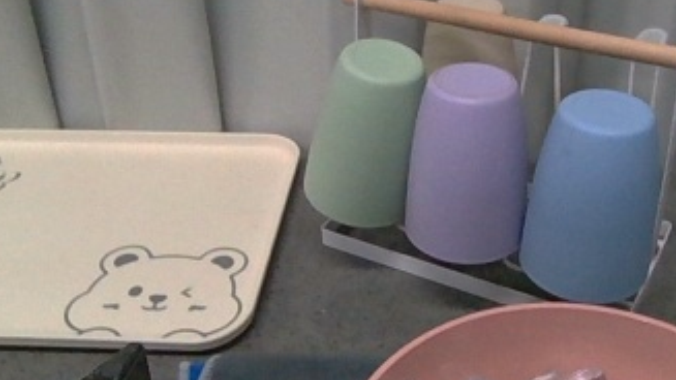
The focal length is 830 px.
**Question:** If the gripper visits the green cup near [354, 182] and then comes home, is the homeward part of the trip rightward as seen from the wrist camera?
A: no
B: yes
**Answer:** B

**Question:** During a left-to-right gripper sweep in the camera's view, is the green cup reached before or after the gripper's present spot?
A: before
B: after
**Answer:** A

